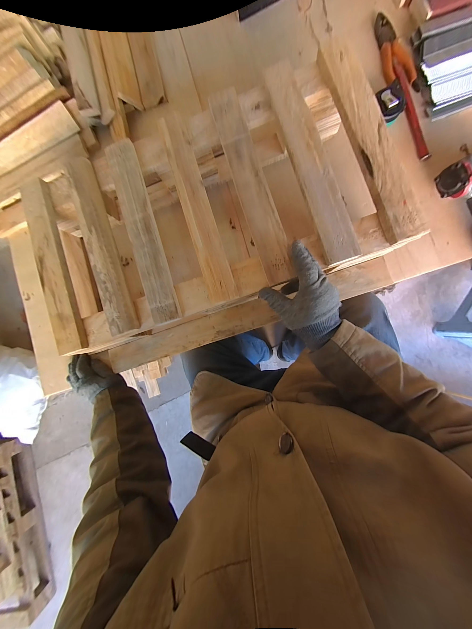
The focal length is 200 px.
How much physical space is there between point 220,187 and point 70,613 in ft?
2.16

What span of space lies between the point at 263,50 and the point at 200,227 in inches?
20.00

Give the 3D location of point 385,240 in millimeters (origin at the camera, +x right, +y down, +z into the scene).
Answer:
(240, -118, 323)

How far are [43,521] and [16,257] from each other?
1.50 meters

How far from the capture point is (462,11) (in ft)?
1.29

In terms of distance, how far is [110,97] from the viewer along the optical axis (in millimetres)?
480

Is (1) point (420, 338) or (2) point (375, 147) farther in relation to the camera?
(1) point (420, 338)

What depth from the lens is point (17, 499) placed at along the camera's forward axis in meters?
1.08

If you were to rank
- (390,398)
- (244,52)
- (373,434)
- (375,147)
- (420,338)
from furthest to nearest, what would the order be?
1. (420,338)
2. (244,52)
3. (375,147)
4. (390,398)
5. (373,434)

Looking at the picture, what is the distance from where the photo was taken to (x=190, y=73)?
50.4 centimetres

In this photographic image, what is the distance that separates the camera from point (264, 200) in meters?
0.33

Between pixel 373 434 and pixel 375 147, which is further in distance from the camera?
pixel 375 147

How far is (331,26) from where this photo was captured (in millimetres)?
456

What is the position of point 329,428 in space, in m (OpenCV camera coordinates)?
(0.109, 0.133, 0.234)

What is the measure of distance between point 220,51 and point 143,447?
0.92 m

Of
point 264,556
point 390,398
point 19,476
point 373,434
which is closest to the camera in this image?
point 264,556

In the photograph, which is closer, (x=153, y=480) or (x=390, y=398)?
(x=390, y=398)

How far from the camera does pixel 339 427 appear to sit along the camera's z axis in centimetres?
23.4

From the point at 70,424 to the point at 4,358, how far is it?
493mm

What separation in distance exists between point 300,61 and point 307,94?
24.3 cm

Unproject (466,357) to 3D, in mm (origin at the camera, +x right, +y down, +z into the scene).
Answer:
(1021, 190, 893)

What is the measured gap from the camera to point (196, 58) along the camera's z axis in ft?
1.65

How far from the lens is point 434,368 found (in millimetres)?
914
